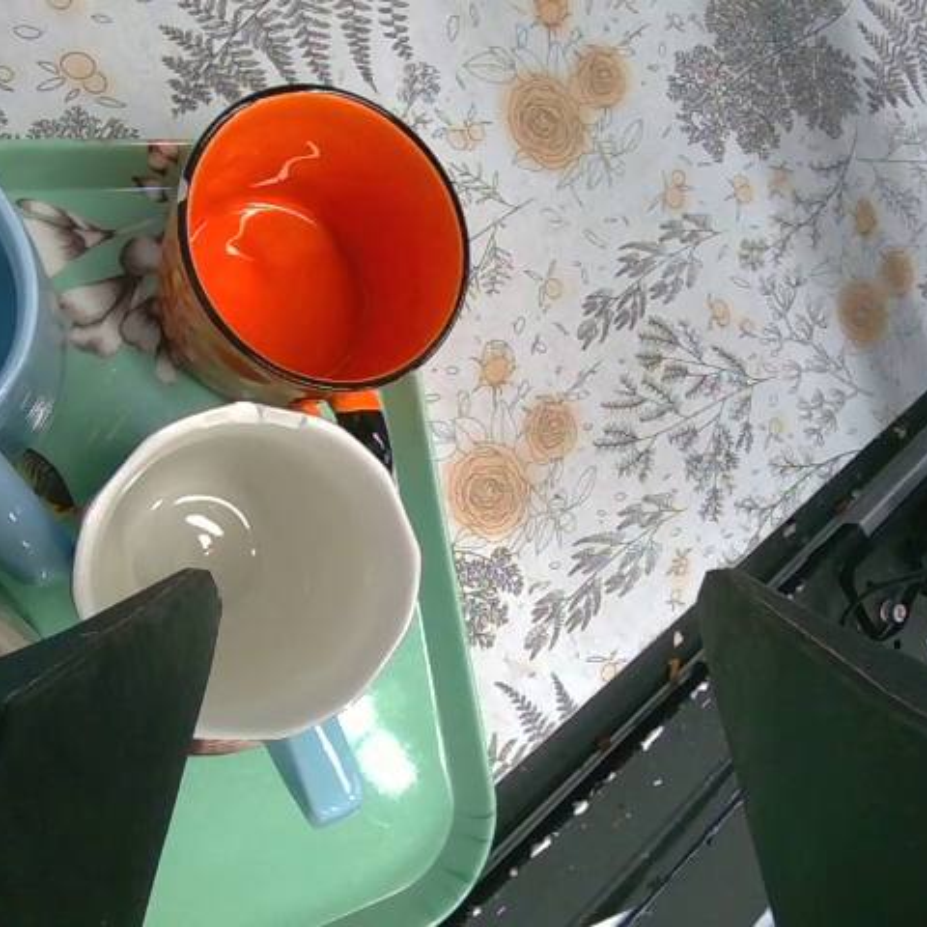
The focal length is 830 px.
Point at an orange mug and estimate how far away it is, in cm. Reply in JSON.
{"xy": [315, 265], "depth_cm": 32.0}
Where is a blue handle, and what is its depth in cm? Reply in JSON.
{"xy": [12, 522], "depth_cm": 20.9}
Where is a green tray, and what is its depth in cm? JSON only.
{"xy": [252, 870], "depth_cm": 30.7}
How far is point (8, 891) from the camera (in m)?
0.08
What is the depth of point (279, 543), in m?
0.24
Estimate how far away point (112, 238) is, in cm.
29.3
